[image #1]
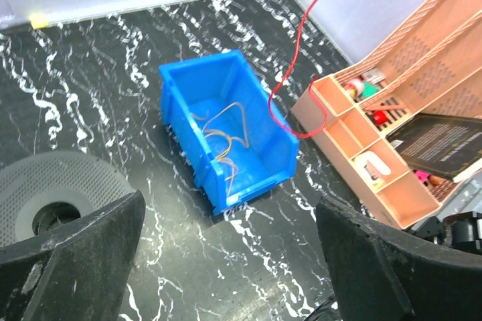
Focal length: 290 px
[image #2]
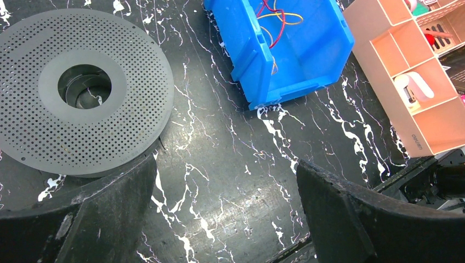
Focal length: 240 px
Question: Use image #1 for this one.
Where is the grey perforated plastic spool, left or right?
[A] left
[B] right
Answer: [A] left

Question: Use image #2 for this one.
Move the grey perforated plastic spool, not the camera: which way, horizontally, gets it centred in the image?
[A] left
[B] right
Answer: [B] right

